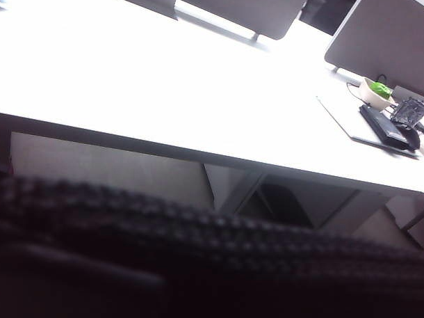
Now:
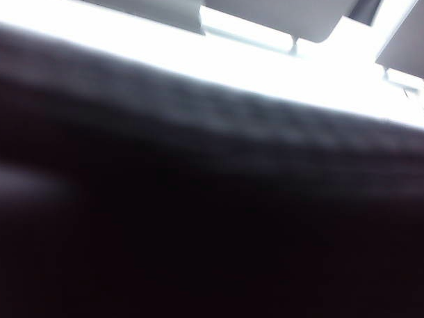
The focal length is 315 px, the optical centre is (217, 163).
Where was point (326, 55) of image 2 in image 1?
[283, 49]
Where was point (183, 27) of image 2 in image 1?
[160, 12]
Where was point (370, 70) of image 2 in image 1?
[321, 66]
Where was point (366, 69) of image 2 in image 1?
[318, 64]
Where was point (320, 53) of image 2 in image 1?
[278, 48]
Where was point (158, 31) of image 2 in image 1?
[138, 12]
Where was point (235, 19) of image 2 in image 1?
[206, 13]
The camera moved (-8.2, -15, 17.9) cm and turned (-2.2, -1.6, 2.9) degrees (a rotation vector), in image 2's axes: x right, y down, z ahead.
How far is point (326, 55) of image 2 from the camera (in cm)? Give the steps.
In image 1: (283, 49)
Lens distortion: small
Corrected for the turn = (283, 49) rotated by (2.2, 1.6, -2.9) degrees = (287, 31)
Parallax in x = 287 - 326 = -39 px
Pixels from centre = 287 - 217 = 70 px
Depth = (focal length * move right - pixels from centre * move ahead) / parallax = (315 * (-8.2) - 70 * 17.9) / (-39) = (-2583 - 1253) / (-39) = -3836 / (-39) = 98.4 cm
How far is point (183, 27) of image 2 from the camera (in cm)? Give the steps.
In image 1: (160, 12)
Lens distortion: small
Corrected for the turn = (160, 12) rotated by (2.2, 1.6, -2.9) degrees = (160, 1)
Parallax in y = 1 - 27 = -26 px
Pixels from centre = 1 - 163 = -162 px
Depth = (focal length * move down - pixels from centre * move ahead) / parallax = (315 * (-15) - (-162) * 17.9) / (-26) = (-4725 - (-2899.8)) / (-26) = -1825.2 / (-26) = 70.2 cm
